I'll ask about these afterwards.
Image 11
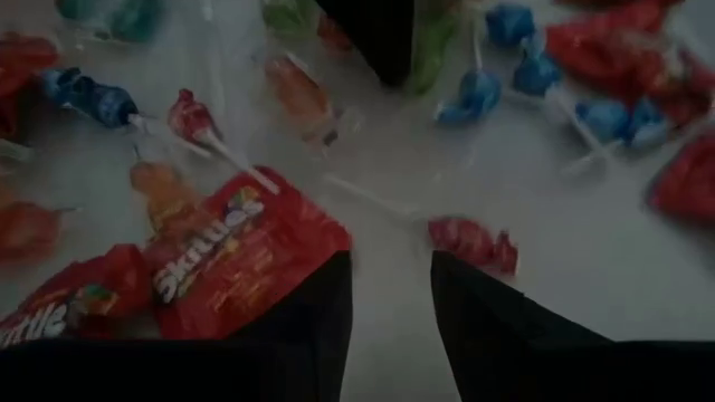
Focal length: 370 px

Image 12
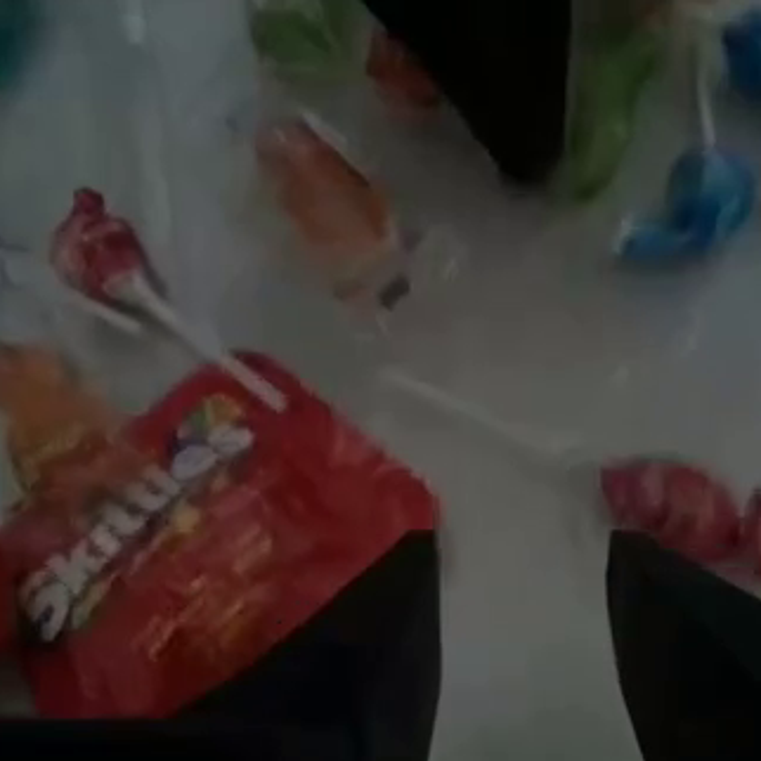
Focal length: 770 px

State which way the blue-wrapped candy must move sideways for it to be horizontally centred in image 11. left
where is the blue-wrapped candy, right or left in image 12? right
